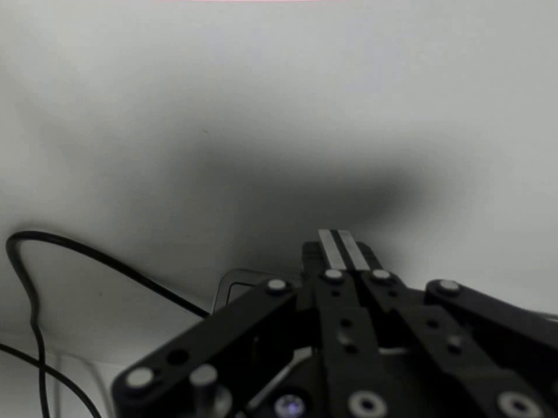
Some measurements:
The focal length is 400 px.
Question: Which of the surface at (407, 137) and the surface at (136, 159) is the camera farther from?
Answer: the surface at (136, 159)

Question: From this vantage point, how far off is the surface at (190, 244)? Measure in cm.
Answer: approx. 28.2 cm

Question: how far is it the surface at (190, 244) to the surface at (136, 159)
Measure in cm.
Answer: approx. 8.2 cm

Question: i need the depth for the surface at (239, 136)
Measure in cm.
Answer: approx. 20.3 cm

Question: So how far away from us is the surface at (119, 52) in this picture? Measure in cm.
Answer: approx. 17.4 cm

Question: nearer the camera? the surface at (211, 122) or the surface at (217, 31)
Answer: the surface at (217, 31)

